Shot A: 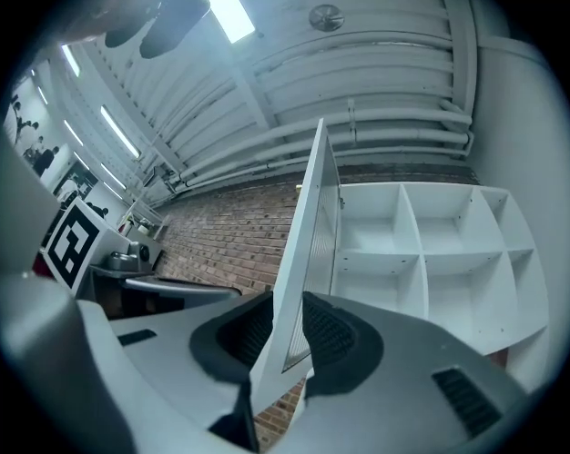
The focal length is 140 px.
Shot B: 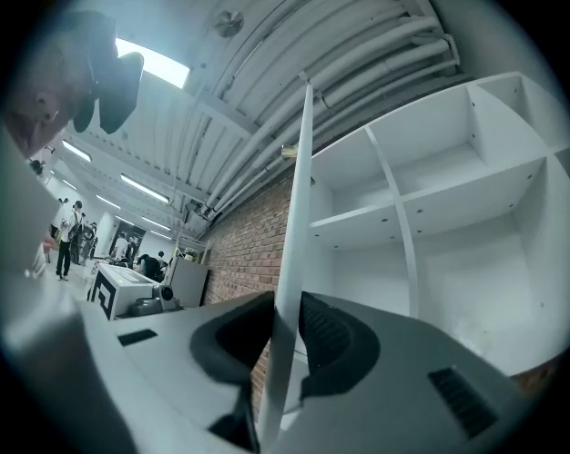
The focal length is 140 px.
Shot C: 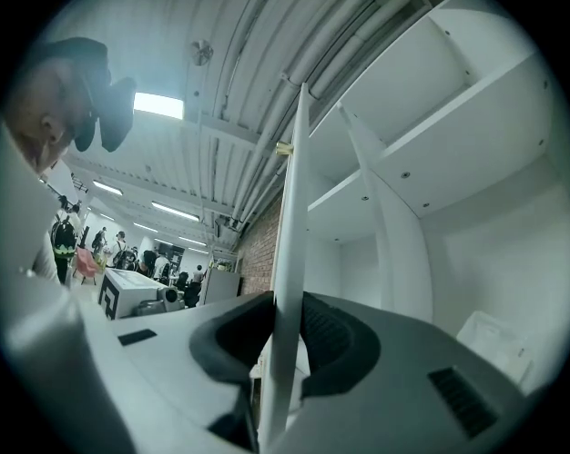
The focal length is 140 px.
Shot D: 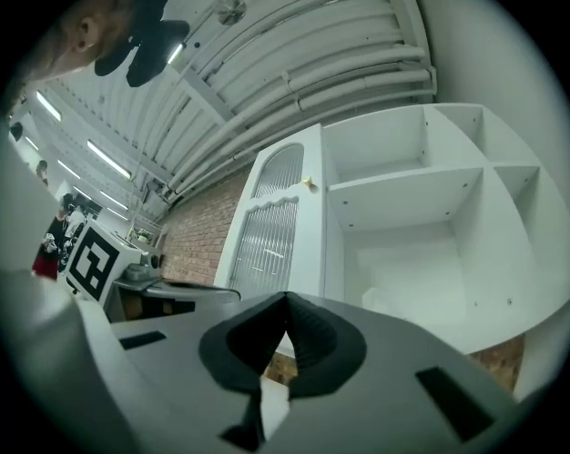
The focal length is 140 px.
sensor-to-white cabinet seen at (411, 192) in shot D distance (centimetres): 23.6
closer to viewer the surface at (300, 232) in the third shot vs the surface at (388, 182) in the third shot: surface at (300, 232) in the third shot
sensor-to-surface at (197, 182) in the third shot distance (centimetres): 222.1
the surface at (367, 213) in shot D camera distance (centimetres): 33.6
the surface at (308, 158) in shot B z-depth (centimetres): 13.0
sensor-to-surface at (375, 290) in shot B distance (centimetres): 36.0
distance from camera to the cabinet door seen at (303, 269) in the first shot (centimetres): 15.9
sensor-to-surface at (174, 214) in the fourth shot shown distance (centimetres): 231.5
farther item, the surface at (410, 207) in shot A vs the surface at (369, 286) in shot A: surface at (369, 286) in shot A
